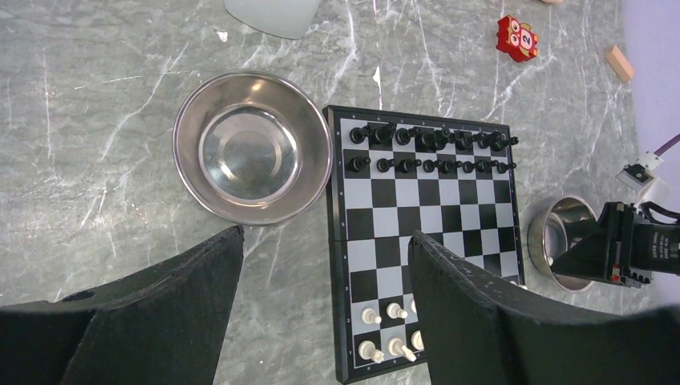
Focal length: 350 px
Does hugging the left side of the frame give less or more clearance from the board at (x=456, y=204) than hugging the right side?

more

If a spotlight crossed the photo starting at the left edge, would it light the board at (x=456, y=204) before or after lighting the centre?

after

